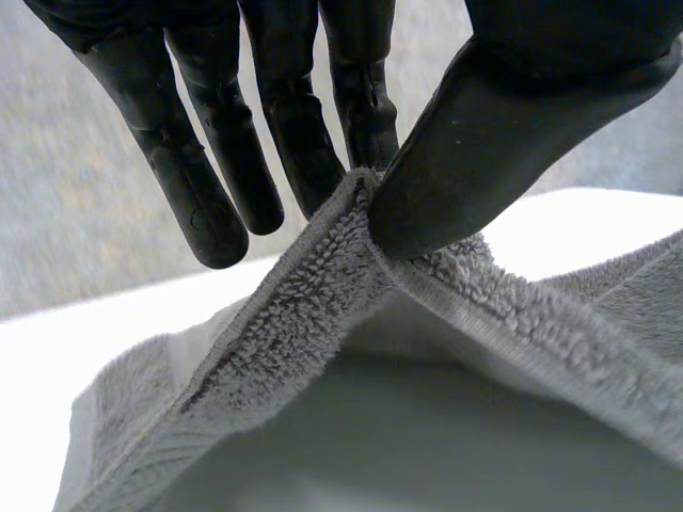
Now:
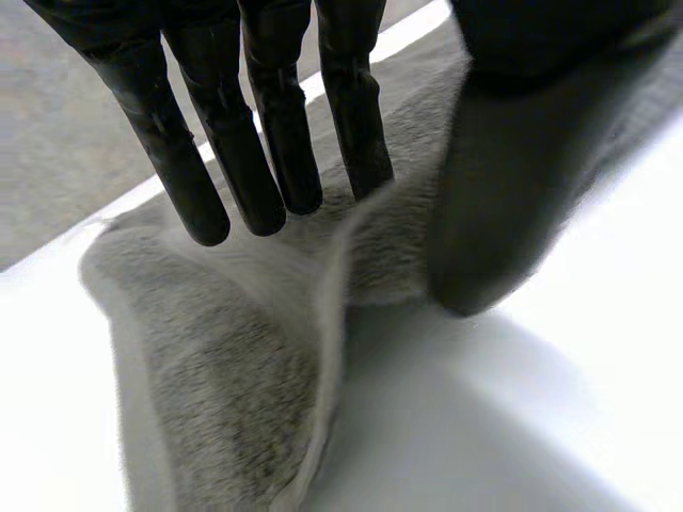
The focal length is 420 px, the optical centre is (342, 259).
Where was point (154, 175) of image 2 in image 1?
[160, 284]
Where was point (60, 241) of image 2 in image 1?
[47, 319]
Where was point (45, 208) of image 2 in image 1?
[50, 283]
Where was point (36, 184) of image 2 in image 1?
[54, 261]
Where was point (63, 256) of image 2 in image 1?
[41, 340]
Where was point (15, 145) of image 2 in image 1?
[53, 225]
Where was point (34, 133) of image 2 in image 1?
[74, 221]
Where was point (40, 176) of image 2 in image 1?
[60, 256]
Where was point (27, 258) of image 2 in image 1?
[10, 323]
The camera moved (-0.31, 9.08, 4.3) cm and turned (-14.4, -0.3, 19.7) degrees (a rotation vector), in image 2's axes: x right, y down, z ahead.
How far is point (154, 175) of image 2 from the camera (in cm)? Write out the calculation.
In image 1: (160, 284)
Lens distortion: small
Without the rotation = (160, 284) rotated by (14.4, 0.3, -19.7) degrees = (164, 240)
Shift in y = 240 − 175 = 65 px
Pixels from centre = 240 − 259 = -19 px
Depth = (focal length × move down − pixels from centre × move ahead) / shift = (420 × 9.08 − (-19) × 4.3) / 65 = (3813.6 − (-81.7)) / 65 = 3895.3 / 65 = 59.9 cm
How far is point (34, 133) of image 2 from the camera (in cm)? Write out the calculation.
In image 1: (74, 221)
Lens distortion: small
Without the rotation = (74, 221) rotated by (14.4, 0.3, -19.7) degrees = (55, 210)
Shift in y = 210 − 133 = 77 px
Pixels from centre = 210 − 259 = -49 px
Depth = (focal length × move down − pixels from centre × move ahead) / shift = (420 × 9.08 − (-49) × 4.3) / 77 = (3813.6 − (-210.7)) / 77 = 4024.3 / 77 = 52.3 cm
